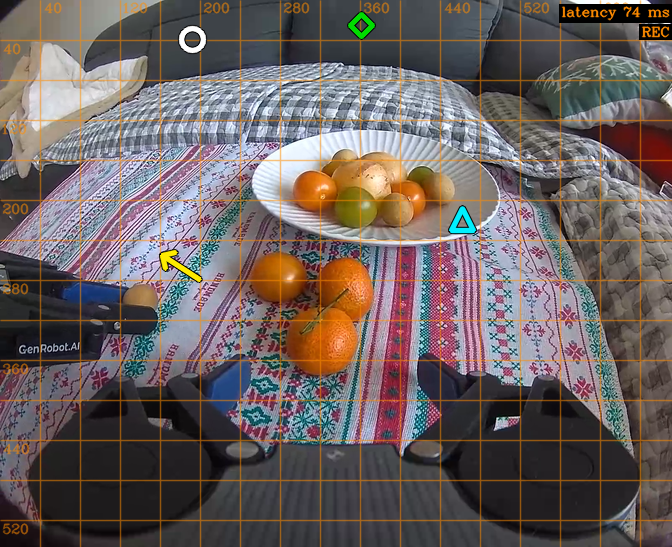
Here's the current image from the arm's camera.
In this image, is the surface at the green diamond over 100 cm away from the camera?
No.
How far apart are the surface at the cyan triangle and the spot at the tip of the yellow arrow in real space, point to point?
Roughly 24.8 cm in a straight line.
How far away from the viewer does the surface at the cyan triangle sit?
Depth: 21.4 cm.
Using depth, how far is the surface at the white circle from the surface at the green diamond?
About 59.1 cm apart.
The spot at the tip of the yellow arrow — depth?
Depth: 24.5 cm.
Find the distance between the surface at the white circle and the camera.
It's roughly 73.9 cm from the lens.
